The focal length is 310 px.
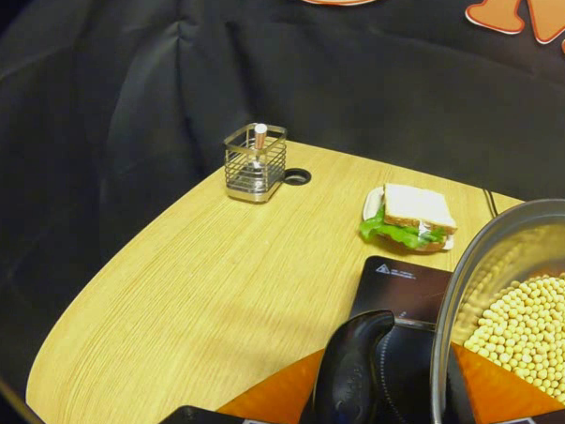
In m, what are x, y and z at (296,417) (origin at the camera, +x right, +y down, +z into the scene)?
(-0.003, 0.074, 0.076)

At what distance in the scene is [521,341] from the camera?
12.2 cm

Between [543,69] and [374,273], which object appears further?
[543,69]

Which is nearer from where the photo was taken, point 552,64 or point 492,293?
point 492,293

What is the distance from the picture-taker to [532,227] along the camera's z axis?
13.4 cm

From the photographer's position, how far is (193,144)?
0.850m

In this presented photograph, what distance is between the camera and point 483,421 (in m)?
0.052

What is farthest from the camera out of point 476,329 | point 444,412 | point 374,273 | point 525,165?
point 525,165

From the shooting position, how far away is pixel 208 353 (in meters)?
0.266

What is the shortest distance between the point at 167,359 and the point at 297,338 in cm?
14.2

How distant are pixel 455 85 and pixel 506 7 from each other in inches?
9.10

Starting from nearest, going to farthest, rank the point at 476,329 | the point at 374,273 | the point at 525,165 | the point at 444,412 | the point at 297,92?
the point at 444,412
the point at 476,329
the point at 374,273
the point at 525,165
the point at 297,92

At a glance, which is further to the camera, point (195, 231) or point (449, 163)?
point (449, 163)

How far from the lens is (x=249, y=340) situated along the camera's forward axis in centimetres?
27.8

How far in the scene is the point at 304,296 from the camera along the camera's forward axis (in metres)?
0.326

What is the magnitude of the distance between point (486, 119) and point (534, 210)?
50.1 centimetres

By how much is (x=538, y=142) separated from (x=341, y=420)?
0.696 metres

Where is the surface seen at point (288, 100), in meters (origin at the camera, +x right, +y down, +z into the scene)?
(-0.002, -0.308, 0.701)

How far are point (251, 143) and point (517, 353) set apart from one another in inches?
17.89

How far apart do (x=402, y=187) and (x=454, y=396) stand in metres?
0.418

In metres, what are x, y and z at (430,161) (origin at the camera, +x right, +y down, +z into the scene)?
(0.331, -0.134, 0.612)

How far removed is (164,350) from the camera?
10.45 inches

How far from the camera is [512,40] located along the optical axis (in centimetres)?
35.9
